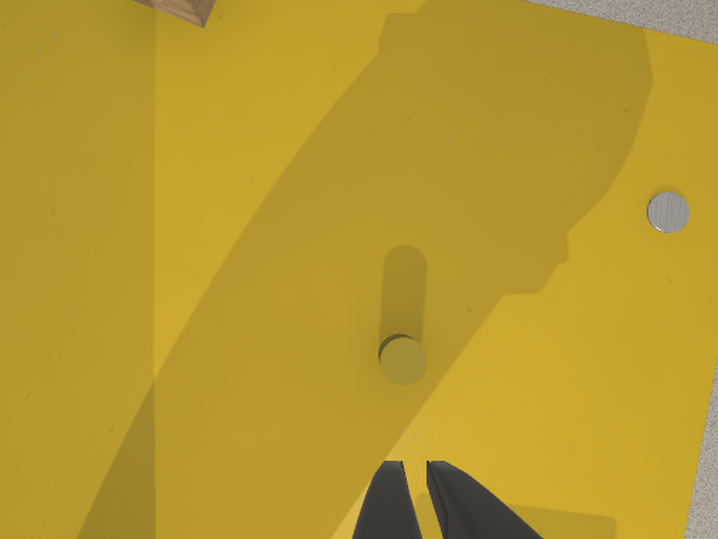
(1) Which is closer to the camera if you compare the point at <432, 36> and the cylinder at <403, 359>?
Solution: the cylinder at <403, 359>
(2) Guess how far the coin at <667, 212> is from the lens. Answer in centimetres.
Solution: roughly 24.3 cm
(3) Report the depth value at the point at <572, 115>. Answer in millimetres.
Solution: roughly 249 mm
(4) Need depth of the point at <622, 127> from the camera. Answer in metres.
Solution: roughly 0.248 m
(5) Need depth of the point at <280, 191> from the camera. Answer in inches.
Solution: roughly 9.7 in
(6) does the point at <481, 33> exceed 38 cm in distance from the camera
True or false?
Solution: false
